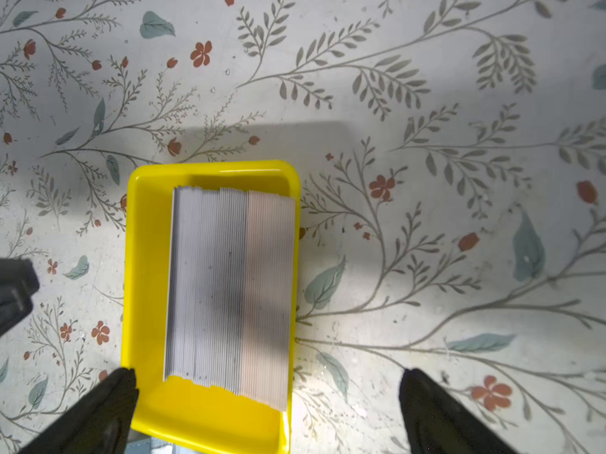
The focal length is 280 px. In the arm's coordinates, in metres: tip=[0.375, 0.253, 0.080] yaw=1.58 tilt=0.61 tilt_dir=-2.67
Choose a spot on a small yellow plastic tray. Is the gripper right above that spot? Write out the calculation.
Small yellow plastic tray: pixel (213, 421)
Going straight down, the gripper lands at: (288, 362)
Gap right in the picture ≈ -0.045 m
Gap up in the picture ≈ -0.039 m
Picture right, in the arm's axes = (cos(yaw), sin(yaw)) = (cos(1.58), sin(1.58)) = (-0.009, 1.000)
Picture up, in the arm's axes = (-sin(yaw), cos(yaw)) = (-1.000, -0.009)
Move = gap right * picture right + gap up * picture up = -0.045 * (-0.009, 1.000) + (-0.039) * (-1.000, -0.009) = (0.039, -0.045) m
Target = tip + move = (0.375, 0.253) + (0.039, -0.045) = (0.414, 0.208) m
Distance to move = sqrt(0.039^2 + (-0.045)^2) = 0.060 m
Lined up (within 0.02 m)? 0.060 >= 0.02, so no
